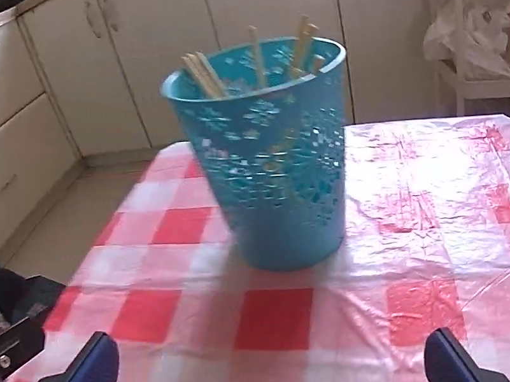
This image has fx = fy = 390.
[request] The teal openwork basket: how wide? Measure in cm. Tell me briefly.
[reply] Best guess: 10.8 cm.
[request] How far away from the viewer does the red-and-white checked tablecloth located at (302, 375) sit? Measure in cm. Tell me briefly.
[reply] Somewhere near 24.7 cm.
